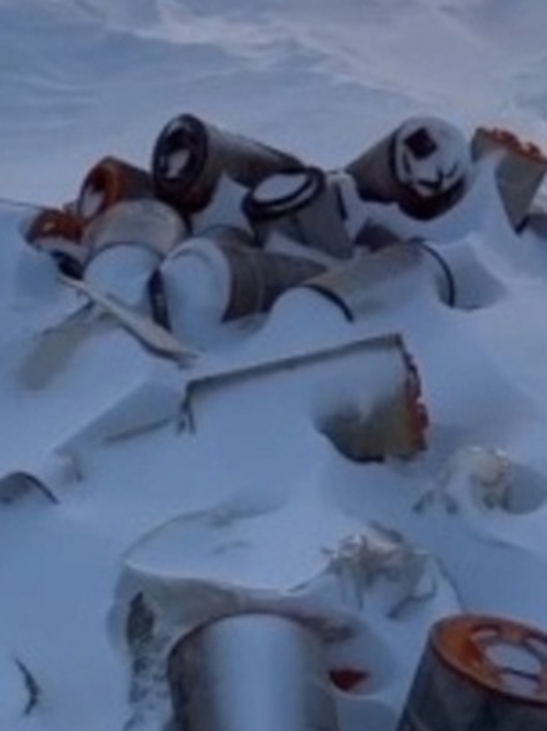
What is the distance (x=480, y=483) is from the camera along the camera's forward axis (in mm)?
4204

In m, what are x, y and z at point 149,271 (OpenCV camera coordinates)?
(-0.45, -0.34, 5.83)

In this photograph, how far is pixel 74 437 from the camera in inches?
189

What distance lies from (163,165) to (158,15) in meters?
9.30

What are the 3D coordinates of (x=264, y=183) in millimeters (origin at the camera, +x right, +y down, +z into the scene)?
(-36, -704, 6317)

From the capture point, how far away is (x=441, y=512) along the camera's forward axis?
4.12 m

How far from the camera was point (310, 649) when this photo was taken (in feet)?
10.7

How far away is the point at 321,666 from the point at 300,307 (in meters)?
2.22

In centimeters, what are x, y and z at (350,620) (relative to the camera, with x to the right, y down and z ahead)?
(17, 56, 356)

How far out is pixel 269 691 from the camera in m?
3.11

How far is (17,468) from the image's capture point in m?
4.78

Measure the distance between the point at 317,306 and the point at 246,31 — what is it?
9578 millimetres

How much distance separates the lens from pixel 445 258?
6099 millimetres

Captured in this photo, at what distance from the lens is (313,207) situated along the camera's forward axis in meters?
6.28

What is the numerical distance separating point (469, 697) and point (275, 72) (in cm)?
966

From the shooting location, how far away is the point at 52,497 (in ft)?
14.2

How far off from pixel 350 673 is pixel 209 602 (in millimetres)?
359
